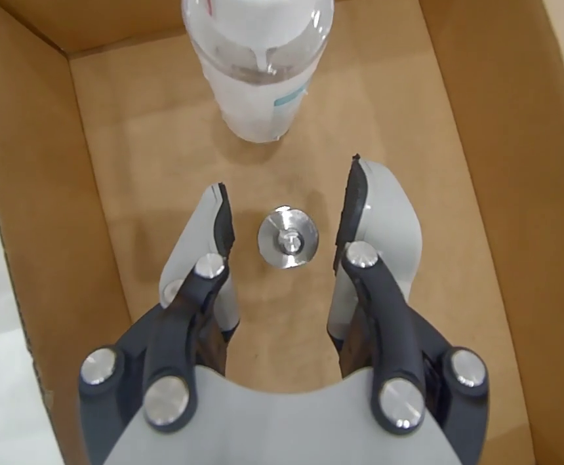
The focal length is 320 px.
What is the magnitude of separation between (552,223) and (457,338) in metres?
0.085

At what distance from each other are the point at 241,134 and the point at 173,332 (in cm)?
10.4

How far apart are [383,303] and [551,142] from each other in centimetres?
11.7

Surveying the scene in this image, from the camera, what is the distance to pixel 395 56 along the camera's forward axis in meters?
0.164

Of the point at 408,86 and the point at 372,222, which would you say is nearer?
the point at 372,222

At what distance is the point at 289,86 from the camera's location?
8.7cm

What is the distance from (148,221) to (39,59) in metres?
0.089

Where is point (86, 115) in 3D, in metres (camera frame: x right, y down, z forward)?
(-0.103, -0.061, 0.160)

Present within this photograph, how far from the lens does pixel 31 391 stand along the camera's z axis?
0.177 m

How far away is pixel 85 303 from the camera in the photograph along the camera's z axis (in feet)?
0.452

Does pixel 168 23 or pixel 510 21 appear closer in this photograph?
pixel 510 21

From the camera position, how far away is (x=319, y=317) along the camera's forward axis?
178 mm

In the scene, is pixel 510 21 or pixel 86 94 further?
pixel 86 94

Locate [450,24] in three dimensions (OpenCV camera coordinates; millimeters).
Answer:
(90, -111, 147)

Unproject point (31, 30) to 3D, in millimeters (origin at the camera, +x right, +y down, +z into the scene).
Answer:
(-115, -91, 131)

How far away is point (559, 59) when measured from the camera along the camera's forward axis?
0.105 metres

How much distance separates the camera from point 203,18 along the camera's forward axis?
6.8 cm

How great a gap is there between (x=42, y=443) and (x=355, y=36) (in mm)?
282

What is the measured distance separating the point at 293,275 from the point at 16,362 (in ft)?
0.501

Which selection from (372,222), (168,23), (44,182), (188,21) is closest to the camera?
(188,21)

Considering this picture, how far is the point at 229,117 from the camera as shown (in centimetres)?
12.9

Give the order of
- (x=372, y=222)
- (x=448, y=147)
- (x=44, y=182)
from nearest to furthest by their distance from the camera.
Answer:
(x=372, y=222) → (x=44, y=182) → (x=448, y=147)

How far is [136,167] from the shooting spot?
0.538 ft
